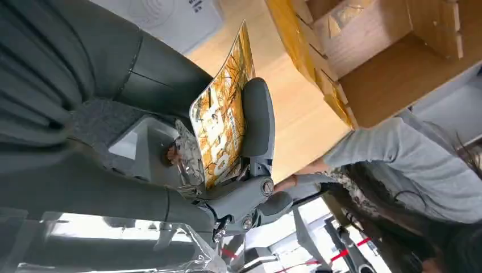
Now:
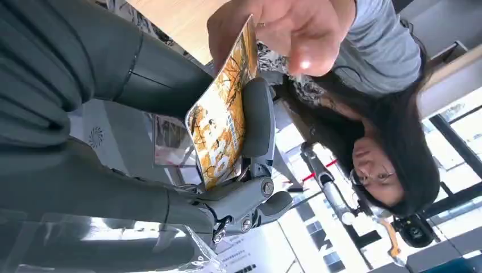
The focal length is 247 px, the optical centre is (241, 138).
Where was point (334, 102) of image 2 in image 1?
[397, 219]
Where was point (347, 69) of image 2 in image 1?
[415, 195]
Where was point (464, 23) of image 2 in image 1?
out of view
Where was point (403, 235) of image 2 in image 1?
out of view
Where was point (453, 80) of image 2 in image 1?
out of view
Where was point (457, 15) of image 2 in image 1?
out of view
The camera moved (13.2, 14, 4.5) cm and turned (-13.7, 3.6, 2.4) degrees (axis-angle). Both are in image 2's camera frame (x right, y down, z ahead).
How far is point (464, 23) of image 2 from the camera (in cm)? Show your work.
Match in image 1: out of view, so can't triangulate
Depth by eye: about 237.3 cm
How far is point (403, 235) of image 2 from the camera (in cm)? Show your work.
Match in image 1: out of view, so can't triangulate
Depth by eye: about 156.8 cm
